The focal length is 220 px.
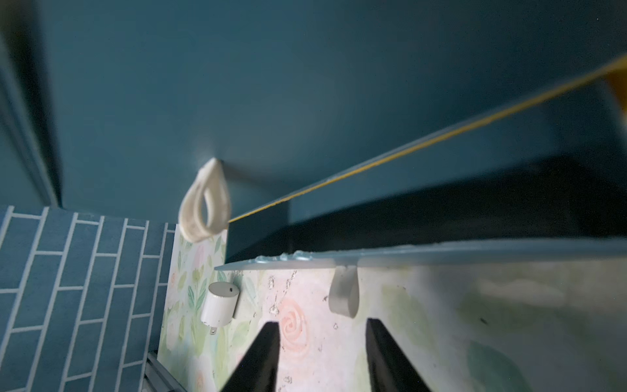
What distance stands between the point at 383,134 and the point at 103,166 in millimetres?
88

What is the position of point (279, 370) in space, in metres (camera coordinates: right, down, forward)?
(-0.032, 0.140, 0.195)

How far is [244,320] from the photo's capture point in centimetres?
25.0

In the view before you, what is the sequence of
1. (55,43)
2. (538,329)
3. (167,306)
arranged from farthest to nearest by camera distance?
(167,306) → (538,329) → (55,43)

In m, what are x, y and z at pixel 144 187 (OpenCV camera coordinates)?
(-0.066, -0.005, 0.085)

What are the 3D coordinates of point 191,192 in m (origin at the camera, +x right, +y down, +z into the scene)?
(-0.034, -0.002, 0.061)

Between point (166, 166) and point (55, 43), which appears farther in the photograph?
point (166, 166)

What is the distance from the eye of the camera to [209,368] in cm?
28.9

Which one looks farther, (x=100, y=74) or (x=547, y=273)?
(x=547, y=273)

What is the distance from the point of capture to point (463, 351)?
107 millimetres

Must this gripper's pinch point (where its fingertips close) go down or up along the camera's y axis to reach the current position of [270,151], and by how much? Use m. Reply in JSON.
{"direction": "up", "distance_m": 0.065}

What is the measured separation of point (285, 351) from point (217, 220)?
6.87 inches

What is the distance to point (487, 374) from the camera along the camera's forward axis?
0.099 meters

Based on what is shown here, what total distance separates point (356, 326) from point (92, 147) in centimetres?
15.6

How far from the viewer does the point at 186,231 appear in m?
0.061

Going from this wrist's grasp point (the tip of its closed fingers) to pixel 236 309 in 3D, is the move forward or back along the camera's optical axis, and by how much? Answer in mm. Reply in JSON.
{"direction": "forward", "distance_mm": 169}

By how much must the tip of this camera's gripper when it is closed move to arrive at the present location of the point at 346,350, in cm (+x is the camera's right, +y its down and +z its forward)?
(2.1, 4.4, 5.6)

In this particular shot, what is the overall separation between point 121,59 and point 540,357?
0.528 feet

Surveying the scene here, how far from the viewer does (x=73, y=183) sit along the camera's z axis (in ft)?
0.264

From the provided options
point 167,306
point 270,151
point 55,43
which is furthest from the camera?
point 167,306

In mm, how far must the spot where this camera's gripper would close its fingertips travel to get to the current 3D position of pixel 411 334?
64

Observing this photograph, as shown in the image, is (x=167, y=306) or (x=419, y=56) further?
(x=167, y=306)

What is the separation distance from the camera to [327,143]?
0.064 m

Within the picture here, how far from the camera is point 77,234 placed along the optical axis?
1.531ft

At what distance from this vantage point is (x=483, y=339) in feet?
0.335

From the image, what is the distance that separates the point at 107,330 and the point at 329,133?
2.207 feet
